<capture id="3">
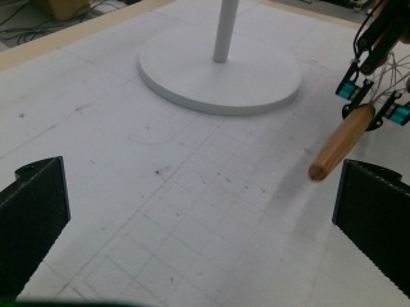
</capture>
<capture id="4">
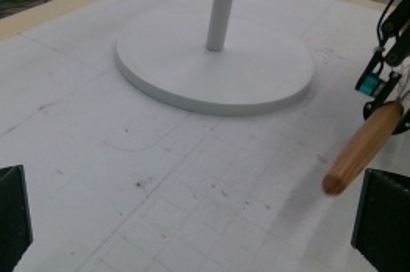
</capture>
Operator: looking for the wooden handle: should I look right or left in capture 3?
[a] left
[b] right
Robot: b
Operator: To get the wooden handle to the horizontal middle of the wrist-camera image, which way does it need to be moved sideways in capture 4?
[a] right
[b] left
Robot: b
